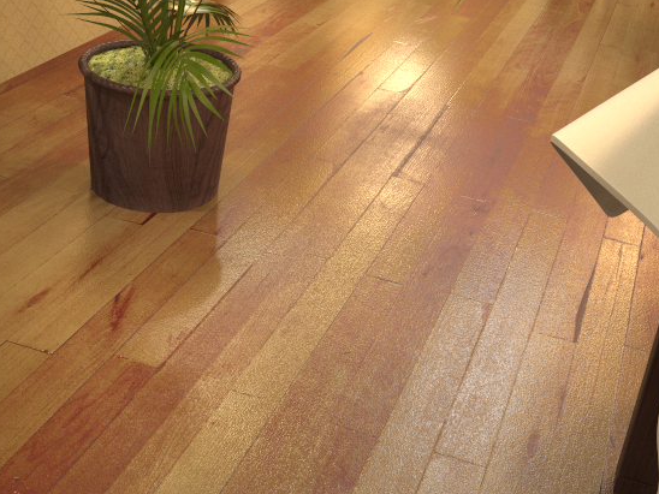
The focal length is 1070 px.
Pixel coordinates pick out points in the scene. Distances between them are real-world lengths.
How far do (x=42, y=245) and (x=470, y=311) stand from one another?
2.86ft

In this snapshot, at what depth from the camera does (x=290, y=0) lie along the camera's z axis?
3977 millimetres

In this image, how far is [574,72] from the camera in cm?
360

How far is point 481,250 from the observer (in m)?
2.37

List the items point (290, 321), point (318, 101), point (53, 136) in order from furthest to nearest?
point (318, 101), point (53, 136), point (290, 321)

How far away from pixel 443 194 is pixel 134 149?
0.78 meters

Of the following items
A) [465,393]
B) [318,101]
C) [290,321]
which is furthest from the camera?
[318,101]

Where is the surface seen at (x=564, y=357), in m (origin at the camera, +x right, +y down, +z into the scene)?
(0.45, 0.21, 2.02)

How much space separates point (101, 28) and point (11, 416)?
193 centimetres

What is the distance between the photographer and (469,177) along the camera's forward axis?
2719mm

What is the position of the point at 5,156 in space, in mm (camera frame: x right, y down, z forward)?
(-759, -212, 2510)

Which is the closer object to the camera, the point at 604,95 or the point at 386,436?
the point at 386,436

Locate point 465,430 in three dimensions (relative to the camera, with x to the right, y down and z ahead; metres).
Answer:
(0.23, 0.31, 1.79)

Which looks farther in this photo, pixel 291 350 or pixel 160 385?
pixel 291 350

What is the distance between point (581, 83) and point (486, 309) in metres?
1.60

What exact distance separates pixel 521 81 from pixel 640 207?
2.19 m

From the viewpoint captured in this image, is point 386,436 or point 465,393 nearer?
point 386,436

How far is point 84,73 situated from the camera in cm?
224

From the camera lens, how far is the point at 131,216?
232 centimetres

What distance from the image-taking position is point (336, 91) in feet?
10.4

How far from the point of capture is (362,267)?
2.24 metres

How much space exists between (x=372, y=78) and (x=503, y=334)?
143cm

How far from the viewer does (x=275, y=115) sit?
9.63ft
